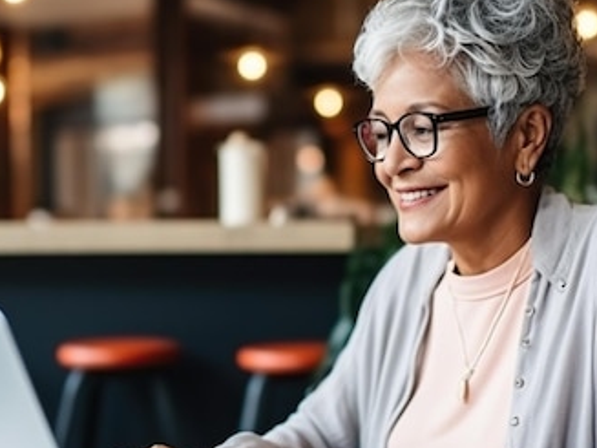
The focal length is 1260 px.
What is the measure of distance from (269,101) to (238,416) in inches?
233

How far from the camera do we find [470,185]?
4.78 feet

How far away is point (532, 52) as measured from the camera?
145 centimetres

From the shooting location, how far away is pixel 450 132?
1.44 meters

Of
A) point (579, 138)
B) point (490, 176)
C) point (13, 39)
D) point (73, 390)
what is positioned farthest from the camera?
point (13, 39)

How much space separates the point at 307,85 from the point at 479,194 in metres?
8.36

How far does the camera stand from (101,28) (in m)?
10.0

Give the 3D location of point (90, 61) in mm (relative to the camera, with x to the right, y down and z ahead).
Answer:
(-1655, -1291, 10099)

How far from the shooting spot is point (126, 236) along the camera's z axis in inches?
139

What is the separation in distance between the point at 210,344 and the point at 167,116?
5.88 meters

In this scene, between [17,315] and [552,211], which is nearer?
[552,211]

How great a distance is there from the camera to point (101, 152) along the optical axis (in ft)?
34.6

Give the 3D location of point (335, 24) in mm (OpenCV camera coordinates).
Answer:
(283, -1539, 9840)

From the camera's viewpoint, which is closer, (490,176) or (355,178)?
(490,176)

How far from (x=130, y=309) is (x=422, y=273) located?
7.80 ft

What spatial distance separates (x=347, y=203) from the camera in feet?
30.2

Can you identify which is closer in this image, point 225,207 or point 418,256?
point 418,256

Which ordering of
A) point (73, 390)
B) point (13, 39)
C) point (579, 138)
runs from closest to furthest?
point (579, 138) → point (73, 390) → point (13, 39)

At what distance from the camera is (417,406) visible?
1.53 m

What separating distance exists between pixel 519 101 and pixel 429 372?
35 cm

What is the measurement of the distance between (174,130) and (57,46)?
4.52 feet

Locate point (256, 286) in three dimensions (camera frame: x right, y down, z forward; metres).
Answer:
(-0.13, 0.19, 3.83)

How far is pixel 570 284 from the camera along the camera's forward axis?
4.55ft
